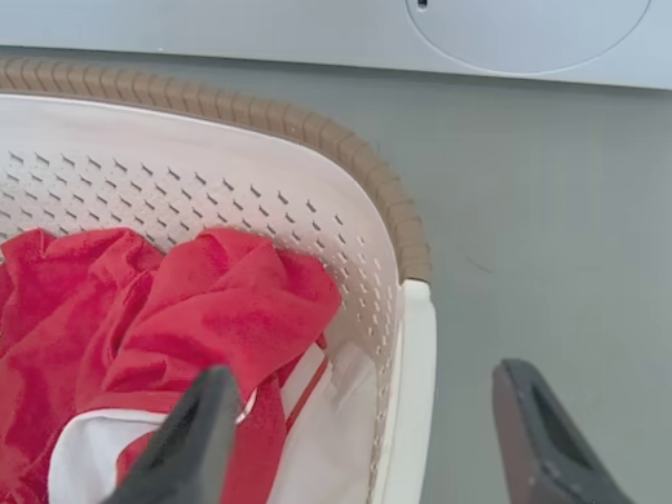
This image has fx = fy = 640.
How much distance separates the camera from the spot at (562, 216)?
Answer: The spot at (562, 216) sits about 13.7 inches away.
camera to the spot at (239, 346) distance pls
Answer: Close to 10.3 inches.
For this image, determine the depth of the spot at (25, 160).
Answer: It's roughly 11.8 inches from the lens.
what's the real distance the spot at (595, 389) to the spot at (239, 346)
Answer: Just about 7.0 inches.
